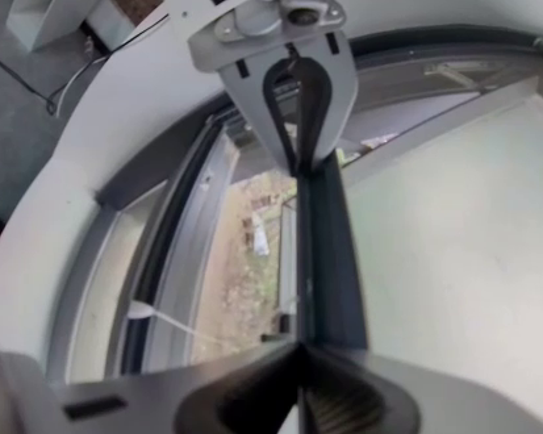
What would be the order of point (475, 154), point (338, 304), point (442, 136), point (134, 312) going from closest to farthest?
point (338, 304)
point (134, 312)
point (475, 154)
point (442, 136)

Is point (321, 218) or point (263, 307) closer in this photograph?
point (321, 218)

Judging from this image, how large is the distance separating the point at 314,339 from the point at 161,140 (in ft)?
2.088

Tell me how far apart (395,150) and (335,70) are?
1.285 feet

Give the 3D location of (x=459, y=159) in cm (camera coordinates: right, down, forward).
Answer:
(38.6, -13.7, 30.6)

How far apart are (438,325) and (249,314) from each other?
5.177ft

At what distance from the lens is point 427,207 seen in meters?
0.322

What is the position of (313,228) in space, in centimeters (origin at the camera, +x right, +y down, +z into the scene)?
(3.0, 0.8, 13.9)

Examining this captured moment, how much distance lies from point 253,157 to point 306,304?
0.521 meters

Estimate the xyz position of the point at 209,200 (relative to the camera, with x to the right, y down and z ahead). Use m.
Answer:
(-0.119, -0.033, 0.383)

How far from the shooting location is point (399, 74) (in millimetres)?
304

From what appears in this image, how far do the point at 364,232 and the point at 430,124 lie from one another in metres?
0.296

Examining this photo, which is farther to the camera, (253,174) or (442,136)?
(253,174)

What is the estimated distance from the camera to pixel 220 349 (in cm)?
127.8

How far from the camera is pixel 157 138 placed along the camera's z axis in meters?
0.546

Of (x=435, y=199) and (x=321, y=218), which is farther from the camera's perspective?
(x=435, y=199)

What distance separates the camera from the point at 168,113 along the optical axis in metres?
0.497

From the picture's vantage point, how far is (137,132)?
54.0 cm

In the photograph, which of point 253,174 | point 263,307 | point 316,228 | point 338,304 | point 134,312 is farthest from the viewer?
point 263,307

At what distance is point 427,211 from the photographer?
1.046 feet

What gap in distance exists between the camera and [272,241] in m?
2.048

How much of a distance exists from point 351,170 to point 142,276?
49.3cm

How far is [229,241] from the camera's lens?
177.5cm
